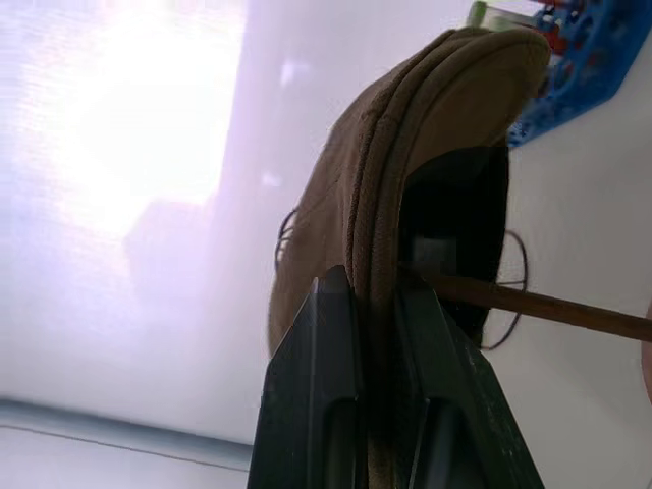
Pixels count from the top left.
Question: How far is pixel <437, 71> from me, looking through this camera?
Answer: Roughly 9 cm.

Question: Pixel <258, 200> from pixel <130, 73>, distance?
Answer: Roughly 31 cm.

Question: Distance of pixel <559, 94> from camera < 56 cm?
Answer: Yep.

